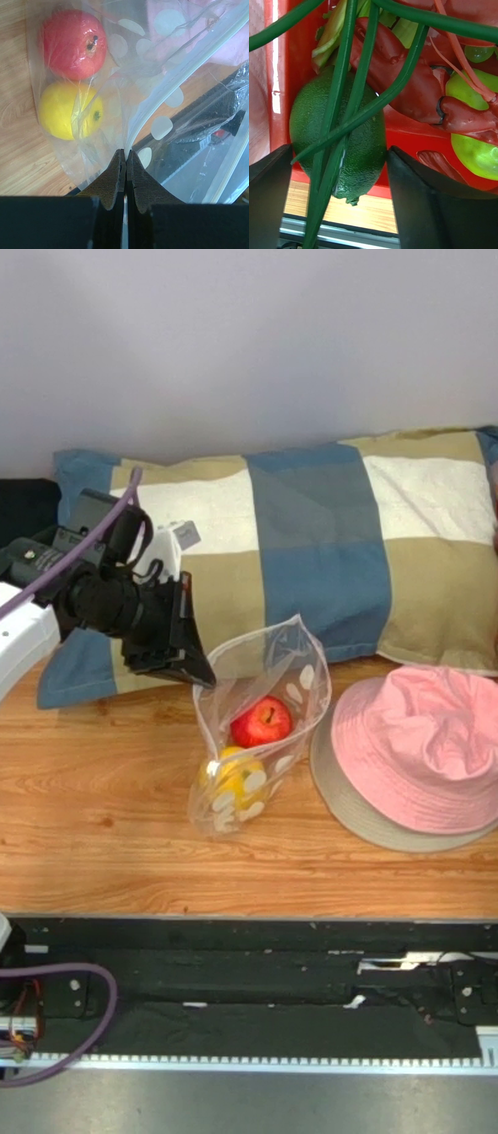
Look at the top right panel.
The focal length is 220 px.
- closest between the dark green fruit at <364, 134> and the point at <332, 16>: the dark green fruit at <364, 134>
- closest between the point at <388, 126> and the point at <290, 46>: the point at <290, 46>
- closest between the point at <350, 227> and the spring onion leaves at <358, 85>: the spring onion leaves at <358, 85>
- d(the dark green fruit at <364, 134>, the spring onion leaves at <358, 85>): 3 cm
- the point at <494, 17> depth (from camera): 12 cm
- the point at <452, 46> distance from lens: 12 cm
